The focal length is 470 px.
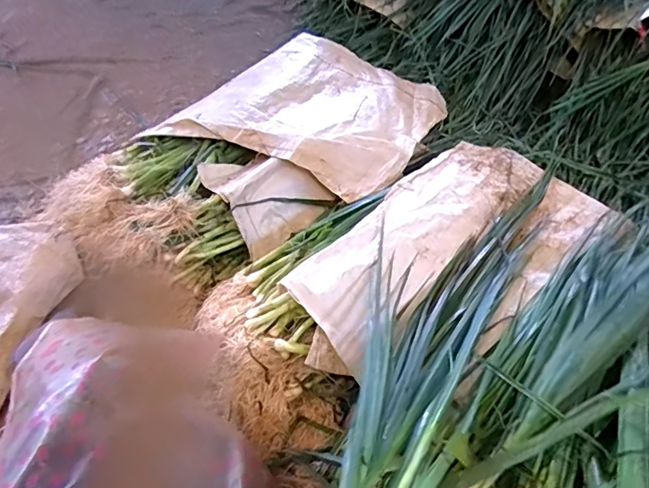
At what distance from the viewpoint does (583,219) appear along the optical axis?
0.86 metres

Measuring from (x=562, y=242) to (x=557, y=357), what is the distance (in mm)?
315

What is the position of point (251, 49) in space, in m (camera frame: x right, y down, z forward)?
(-0.211, -0.563, 1.372)

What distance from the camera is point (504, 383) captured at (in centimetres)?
57.7

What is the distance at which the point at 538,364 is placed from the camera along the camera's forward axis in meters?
0.57

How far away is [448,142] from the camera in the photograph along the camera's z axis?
1.10 meters

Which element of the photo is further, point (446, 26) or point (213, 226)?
point (446, 26)

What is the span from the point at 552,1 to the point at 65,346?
1308 mm

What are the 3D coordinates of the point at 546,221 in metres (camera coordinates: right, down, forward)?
(0.399, -0.041, 0.849)

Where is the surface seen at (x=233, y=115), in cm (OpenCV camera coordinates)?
(-19.4, -27.5, 101.2)

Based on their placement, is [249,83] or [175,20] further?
[175,20]

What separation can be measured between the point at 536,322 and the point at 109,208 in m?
0.72

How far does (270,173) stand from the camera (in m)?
0.91

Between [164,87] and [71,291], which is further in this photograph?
[164,87]

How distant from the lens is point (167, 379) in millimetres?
486

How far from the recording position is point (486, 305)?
67.0 centimetres

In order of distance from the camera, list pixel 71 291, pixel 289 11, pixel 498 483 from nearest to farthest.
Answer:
1. pixel 498 483
2. pixel 71 291
3. pixel 289 11

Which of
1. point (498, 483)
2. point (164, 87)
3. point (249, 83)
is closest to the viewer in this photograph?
point (498, 483)

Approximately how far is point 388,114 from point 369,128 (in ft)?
0.28

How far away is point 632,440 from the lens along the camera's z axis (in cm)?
44.4

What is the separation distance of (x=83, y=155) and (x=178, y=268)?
45.4cm

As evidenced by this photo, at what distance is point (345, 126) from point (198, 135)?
11.88 inches

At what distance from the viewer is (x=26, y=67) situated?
4.110ft
